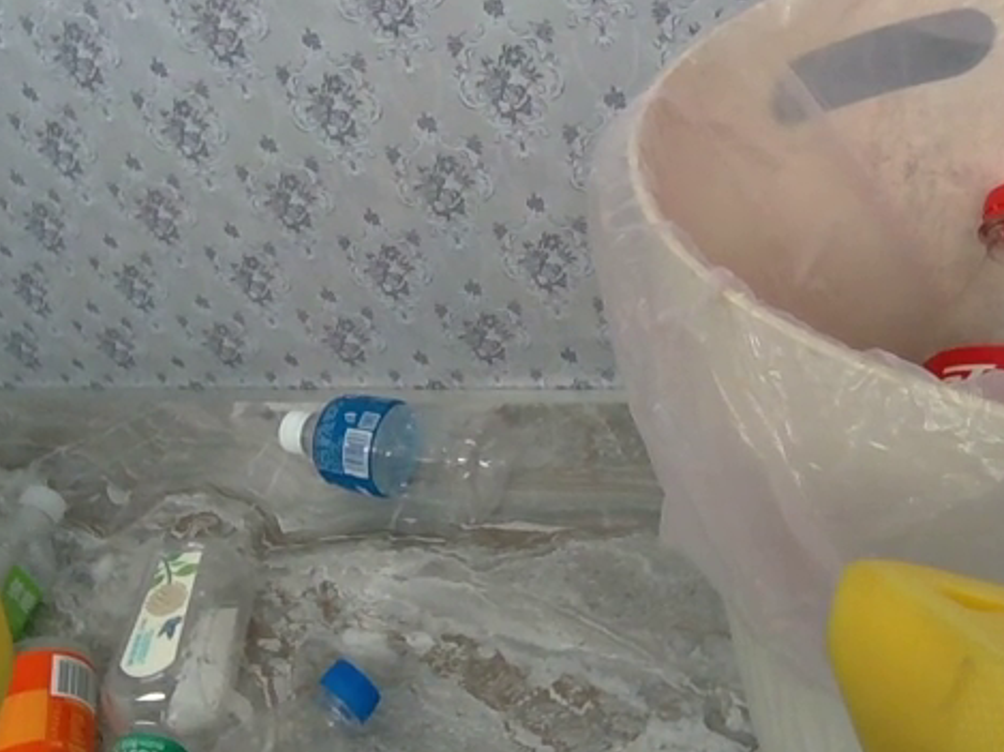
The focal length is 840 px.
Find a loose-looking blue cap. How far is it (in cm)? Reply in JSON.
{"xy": [347, 682], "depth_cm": 41.3}
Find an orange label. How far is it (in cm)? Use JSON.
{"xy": [48, 718], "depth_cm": 43.2}
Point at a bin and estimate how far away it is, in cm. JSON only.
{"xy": [799, 174], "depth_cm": 33.1}
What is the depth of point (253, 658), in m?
0.493
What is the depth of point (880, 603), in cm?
8.4
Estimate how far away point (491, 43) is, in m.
0.481
